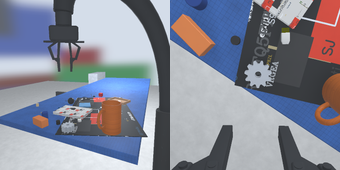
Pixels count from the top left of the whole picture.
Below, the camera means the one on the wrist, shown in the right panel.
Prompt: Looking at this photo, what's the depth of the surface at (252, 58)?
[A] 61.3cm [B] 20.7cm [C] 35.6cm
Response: C

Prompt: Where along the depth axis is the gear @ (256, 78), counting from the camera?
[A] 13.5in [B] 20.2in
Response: A

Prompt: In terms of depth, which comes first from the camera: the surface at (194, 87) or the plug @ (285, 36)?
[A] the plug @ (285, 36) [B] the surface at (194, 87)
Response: A

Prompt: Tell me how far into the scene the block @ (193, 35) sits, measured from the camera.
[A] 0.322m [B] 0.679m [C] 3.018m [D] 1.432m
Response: A

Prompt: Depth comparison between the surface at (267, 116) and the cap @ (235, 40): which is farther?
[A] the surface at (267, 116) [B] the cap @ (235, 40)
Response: A

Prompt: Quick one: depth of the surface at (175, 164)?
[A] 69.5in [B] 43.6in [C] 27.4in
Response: B

